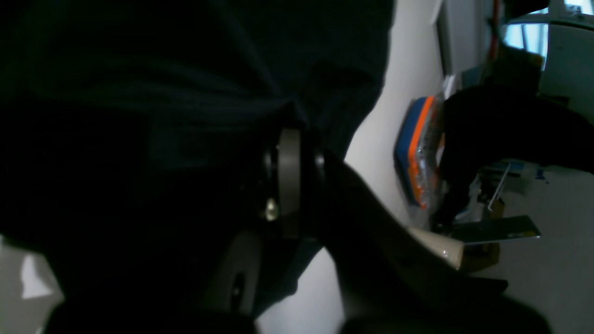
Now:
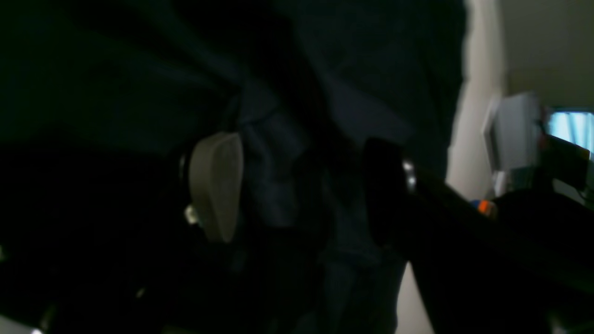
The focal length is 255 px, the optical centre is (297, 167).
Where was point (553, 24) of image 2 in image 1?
out of view
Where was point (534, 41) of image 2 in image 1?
out of view
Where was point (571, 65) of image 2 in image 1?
out of view
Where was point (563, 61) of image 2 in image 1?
out of view
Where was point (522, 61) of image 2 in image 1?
out of view
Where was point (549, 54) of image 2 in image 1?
out of view
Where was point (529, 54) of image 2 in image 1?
out of view
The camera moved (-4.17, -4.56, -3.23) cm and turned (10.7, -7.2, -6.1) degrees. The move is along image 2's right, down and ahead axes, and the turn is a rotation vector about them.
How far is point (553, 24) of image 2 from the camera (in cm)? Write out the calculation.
Same point in image 1: out of view, so can't triangulate
Depth ≈ 35.7 cm
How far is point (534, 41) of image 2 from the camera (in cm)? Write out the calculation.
Same point in image 1: out of view, so can't triangulate
Depth ≈ 38.3 cm
